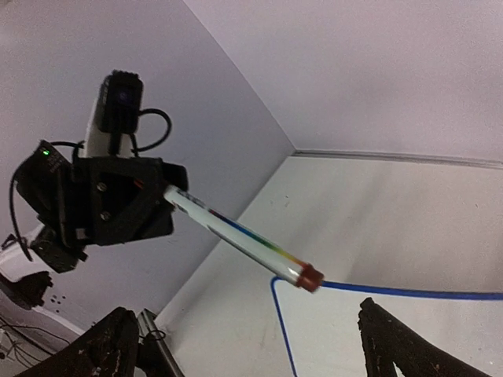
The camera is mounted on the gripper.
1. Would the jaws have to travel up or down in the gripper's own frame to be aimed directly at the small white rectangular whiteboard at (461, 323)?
It's down.
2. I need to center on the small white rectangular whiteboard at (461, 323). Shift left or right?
Right, I think.
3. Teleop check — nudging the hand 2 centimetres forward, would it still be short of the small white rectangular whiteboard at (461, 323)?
yes
